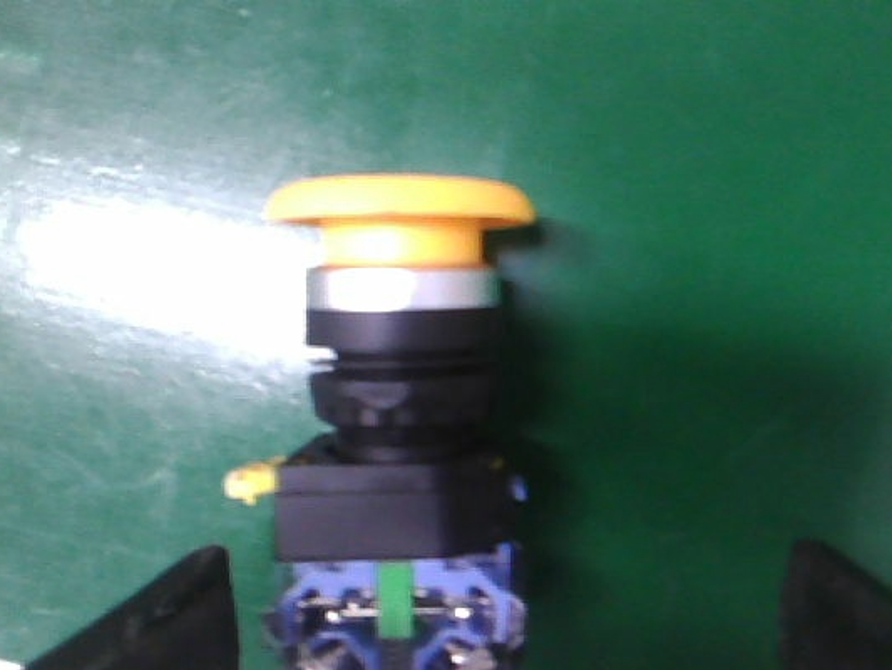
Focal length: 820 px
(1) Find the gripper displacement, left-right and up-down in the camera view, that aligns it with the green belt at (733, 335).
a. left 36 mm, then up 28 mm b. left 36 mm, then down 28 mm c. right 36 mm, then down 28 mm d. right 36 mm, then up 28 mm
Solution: d
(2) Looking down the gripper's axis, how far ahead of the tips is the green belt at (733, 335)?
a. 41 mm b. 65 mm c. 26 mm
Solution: a
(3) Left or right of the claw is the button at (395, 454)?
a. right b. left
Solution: b
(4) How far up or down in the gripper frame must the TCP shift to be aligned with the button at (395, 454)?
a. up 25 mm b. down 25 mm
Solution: a
